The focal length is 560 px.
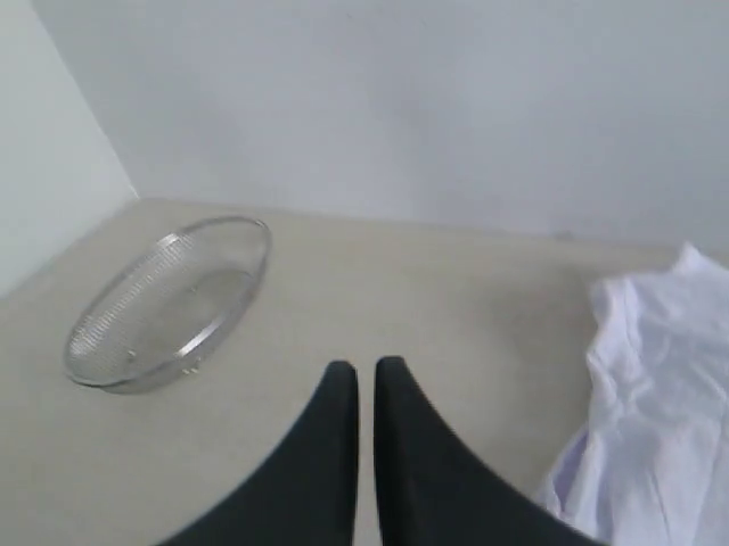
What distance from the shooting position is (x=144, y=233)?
101.1cm

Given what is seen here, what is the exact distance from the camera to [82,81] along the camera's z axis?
0.95 m

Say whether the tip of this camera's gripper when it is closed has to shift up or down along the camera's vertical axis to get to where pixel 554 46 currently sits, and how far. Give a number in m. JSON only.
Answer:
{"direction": "up", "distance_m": 0.231}

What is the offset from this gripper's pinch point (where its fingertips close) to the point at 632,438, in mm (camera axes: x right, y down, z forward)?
(203, 109, 309)

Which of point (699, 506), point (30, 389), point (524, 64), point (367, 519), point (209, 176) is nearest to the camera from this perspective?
point (699, 506)

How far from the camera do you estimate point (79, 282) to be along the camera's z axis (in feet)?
3.02

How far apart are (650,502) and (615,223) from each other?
342 mm

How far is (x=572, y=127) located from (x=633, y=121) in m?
0.06

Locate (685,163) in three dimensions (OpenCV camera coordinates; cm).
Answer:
(32.1, -8.7, 56.4)

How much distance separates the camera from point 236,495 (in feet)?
0.23

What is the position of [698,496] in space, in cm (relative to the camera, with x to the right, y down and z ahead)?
(23.1, 17.0, 38.9)

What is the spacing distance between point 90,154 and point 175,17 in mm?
380

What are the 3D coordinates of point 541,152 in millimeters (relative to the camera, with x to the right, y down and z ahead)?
(200, -109, 630)

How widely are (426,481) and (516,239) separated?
2.259 feet

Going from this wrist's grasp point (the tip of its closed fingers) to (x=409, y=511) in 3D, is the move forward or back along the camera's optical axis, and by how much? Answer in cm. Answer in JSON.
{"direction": "back", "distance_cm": 5.4}

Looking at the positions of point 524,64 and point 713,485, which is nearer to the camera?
point 713,485

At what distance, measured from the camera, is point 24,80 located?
889mm

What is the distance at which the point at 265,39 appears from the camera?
0.71 meters

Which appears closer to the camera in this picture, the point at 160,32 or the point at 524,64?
the point at 524,64

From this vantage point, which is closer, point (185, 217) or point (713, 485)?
point (713, 485)

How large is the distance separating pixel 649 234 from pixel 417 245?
0.28 m

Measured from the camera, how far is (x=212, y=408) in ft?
2.00

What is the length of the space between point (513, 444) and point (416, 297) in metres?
0.23

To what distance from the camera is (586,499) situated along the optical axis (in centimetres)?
39.8

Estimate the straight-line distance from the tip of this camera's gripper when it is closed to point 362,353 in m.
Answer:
0.51

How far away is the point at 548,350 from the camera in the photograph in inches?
22.24

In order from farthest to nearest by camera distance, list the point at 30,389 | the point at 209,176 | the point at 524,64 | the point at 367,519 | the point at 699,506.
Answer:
the point at 209,176 > the point at 30,389 > the point at 524,64 > the point at 367,519 > the point at 699,506
